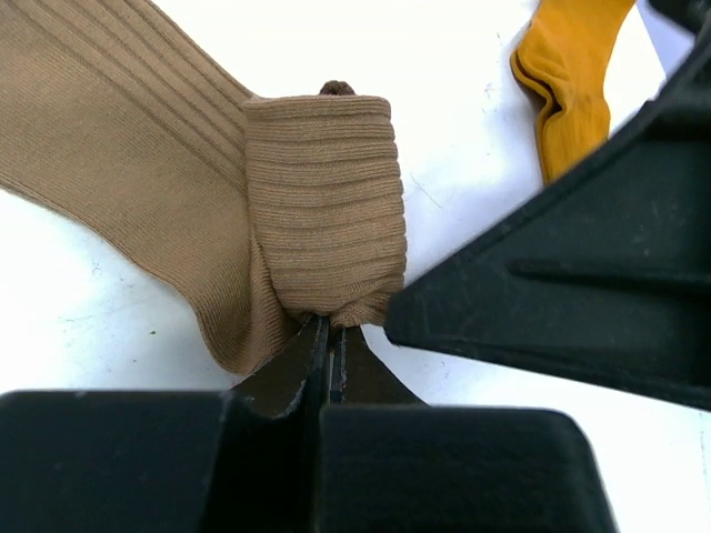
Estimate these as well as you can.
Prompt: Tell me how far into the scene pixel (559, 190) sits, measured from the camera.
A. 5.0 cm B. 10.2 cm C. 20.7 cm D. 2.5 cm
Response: B

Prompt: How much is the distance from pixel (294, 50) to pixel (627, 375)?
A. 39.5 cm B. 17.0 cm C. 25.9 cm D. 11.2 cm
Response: B

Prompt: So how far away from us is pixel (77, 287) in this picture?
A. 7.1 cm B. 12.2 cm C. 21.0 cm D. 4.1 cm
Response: B

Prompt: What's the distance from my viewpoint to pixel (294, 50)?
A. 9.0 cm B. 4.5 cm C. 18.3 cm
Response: C

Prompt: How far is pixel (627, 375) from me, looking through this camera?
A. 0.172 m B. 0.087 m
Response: B

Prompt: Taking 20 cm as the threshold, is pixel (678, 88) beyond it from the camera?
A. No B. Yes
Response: A

